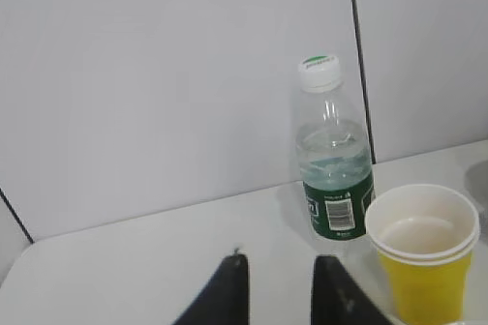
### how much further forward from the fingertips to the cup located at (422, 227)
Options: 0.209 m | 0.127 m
0.209 m

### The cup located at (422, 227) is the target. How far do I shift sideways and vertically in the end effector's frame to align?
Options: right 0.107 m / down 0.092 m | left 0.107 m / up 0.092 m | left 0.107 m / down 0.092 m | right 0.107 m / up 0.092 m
right 0.107 m / down 0.092 m

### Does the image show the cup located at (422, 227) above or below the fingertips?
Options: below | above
above

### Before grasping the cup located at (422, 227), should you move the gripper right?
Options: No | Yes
Yes

